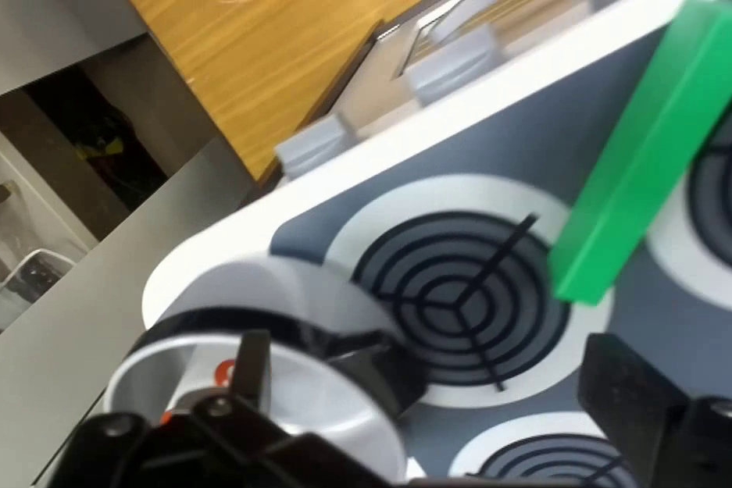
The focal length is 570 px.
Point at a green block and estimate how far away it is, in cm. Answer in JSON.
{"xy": [715, 37], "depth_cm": 14.4}
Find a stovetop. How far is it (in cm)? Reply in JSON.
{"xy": [712, 303], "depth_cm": 21.4}
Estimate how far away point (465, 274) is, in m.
0.231
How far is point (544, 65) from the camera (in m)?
0.182
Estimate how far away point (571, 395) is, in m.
0.254
